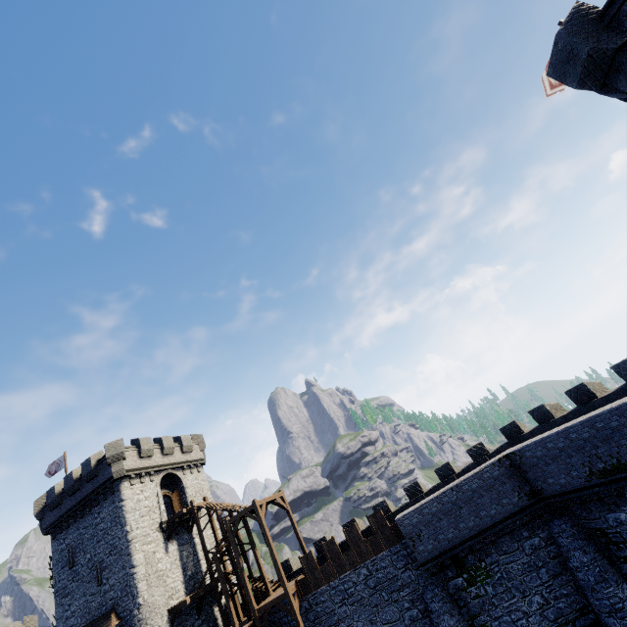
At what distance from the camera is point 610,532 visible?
15.5 metres

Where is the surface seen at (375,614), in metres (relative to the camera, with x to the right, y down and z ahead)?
(3.91, 18.93, 19.70)

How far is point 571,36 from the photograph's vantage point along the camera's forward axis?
9.41m

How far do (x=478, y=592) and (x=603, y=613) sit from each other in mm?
5595

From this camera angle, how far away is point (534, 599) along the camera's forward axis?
16.9m

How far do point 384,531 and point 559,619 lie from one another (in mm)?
9379

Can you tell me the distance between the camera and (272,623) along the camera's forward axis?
21906 millimetres

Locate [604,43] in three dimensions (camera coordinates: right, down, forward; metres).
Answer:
(8.30, -7.69, 8.93)

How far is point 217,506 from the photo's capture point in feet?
90.3

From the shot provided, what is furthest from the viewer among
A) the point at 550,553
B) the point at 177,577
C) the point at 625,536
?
the point at 177,577

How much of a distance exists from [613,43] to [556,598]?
79.9ft

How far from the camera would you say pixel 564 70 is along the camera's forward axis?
33.2ft

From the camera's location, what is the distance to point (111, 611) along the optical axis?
23594mm

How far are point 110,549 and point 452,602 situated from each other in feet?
84.4

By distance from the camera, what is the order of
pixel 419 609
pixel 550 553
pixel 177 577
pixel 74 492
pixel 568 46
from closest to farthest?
pixel 568 46 → pixel 550 553 → pixel 419 609 → pixel 177 577 → pixel 74 492

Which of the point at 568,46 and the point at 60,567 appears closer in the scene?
the point at 568,46

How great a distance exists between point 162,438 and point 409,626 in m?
25.9

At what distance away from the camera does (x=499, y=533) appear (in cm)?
1831

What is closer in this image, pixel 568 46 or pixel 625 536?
pixel 568 46

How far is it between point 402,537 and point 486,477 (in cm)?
669

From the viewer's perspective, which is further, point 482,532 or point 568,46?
point 482,532

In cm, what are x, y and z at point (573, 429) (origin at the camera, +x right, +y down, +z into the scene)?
(1278, 571, 1541)

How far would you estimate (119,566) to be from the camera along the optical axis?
2461 centimetres
